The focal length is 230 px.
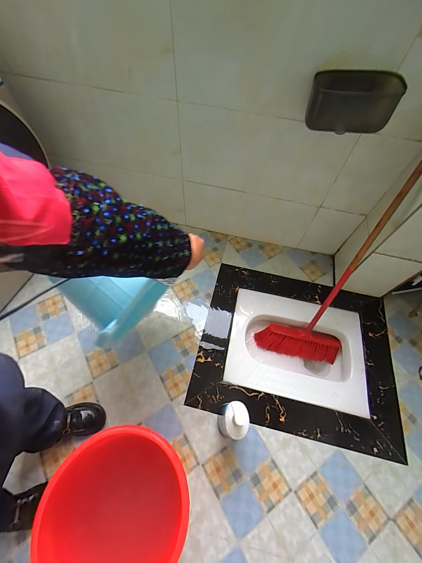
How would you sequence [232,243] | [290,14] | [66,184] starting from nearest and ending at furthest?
[66,184], [290,14], [232,243]

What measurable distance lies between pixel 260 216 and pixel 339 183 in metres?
0.345

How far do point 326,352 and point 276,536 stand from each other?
2.103 feet

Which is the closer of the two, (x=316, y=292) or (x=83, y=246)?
(x=83, y=246)

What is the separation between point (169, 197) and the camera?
1.138 metres

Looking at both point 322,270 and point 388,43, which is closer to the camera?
point 388,43

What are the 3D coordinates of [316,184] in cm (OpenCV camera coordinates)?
(40.6, -37.4, 90.3)

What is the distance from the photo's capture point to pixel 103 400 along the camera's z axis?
32.67 inches

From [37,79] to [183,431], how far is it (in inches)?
53.15

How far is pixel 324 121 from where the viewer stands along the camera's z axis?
0.632 meters

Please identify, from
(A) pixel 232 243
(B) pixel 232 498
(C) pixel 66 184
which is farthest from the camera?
(A) pixel 232 243

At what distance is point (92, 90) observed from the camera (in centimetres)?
81.9

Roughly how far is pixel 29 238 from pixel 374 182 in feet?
3.319

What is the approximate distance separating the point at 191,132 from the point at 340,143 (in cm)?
50.0

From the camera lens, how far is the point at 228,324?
1.009m

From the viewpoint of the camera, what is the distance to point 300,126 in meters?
0.736

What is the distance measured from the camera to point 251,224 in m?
1.160

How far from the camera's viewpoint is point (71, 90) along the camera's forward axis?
2.745ft

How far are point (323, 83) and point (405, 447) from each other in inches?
46.00

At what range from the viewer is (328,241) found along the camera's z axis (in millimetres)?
1113

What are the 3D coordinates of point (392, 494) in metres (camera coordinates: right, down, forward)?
(0.573, 0.673, 0.740)

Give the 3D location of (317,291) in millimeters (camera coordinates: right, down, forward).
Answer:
(499, 46, 1092)

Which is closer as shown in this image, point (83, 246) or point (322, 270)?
point (83, 246)
